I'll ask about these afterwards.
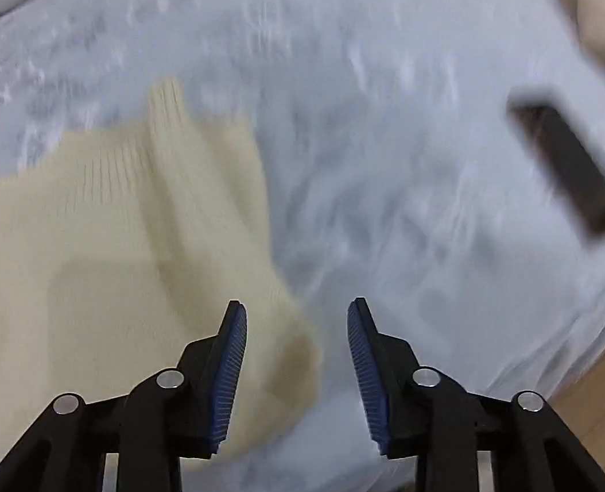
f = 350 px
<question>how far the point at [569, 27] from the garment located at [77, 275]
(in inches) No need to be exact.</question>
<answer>27 in</answer>
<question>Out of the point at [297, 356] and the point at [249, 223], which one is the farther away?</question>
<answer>the point at [249, 223]</answer>
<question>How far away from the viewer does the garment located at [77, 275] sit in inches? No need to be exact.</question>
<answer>9 in</answer>
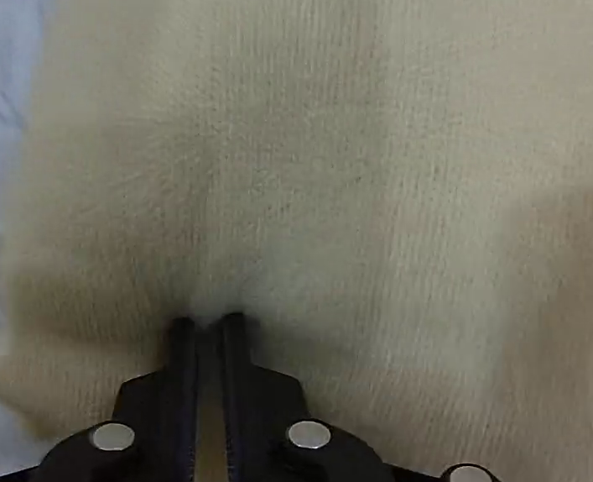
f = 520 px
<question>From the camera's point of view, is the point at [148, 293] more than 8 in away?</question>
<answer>no</answer>
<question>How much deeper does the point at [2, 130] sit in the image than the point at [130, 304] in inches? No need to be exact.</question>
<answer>2 in</answer>
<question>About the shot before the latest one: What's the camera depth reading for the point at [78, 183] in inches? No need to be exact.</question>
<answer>10 in</answer>
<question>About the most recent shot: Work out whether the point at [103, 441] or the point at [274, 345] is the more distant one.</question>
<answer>the point at [274, 345]</answer>
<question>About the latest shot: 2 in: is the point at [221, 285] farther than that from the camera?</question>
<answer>yes</answer>
